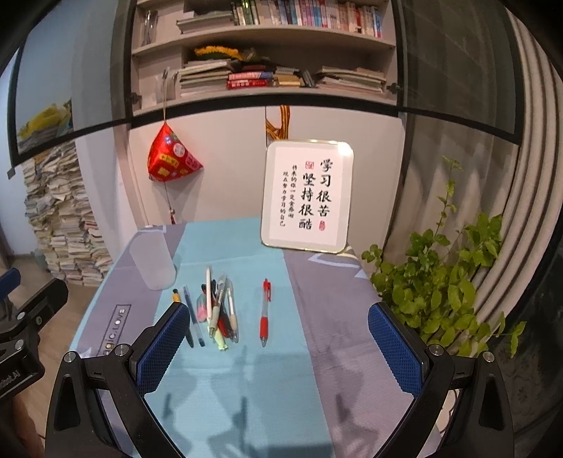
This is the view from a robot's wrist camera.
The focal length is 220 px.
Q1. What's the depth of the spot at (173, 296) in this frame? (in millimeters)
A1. I'd estimate 351mm.

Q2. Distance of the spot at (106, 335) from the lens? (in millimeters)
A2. Its depth is about 263mm.

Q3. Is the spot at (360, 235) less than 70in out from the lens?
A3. Yep.

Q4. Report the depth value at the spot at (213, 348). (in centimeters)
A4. That's 27.8cm.

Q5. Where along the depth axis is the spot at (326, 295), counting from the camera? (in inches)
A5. Its depth is about 14.4in.

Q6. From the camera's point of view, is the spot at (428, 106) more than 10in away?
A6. Yep.

